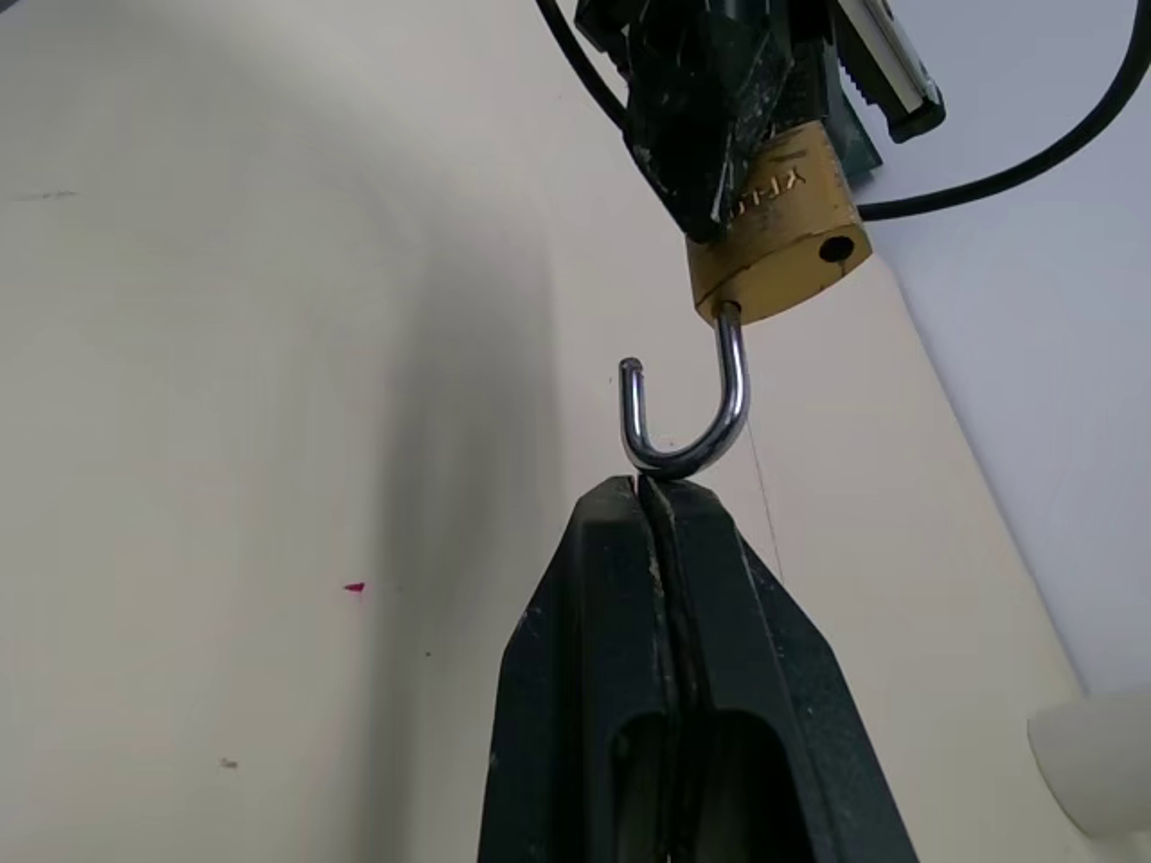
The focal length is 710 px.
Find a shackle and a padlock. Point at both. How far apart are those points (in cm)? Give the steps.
Shackle: pixel (734, 387), depth ≈ 9.7 cm
Padlock: pixel (779, 241), depth ≈ 10.1 cm
Difference in the image plane ≈ 2.2 cm
Depth difference = 10.1 - 9.7 = 0.4 cm
Total distance = √(difference in the image plane² + depth difference²) = √(2.2² + 0.4²) = 2.2 cm
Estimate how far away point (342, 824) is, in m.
0.16
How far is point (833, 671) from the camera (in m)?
0.07
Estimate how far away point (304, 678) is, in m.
0.17
